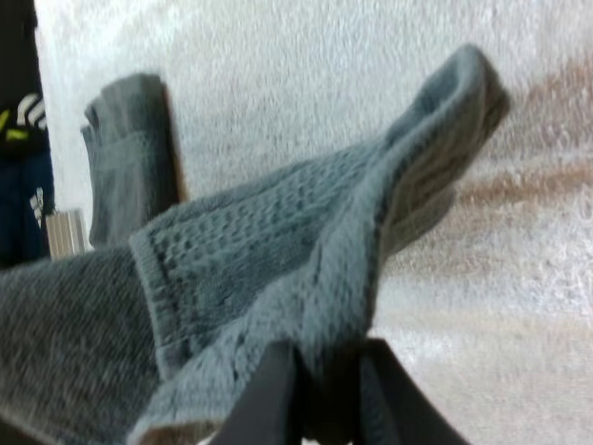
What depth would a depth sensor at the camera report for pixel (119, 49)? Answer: About 54.0 centimeters.
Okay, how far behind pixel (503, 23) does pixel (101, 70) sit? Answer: My estimate is 31.5 centimeters.
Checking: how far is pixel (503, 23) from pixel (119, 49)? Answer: My estimate is 38.3 centimeters.
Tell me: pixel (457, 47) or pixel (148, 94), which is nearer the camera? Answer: Pixel (457, 47) is nearer the lens.
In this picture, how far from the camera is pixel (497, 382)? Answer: The camera is 29.2 centimeters from pixel (497, 382).
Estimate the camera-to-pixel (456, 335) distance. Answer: Roughly 30.6 centimeters.
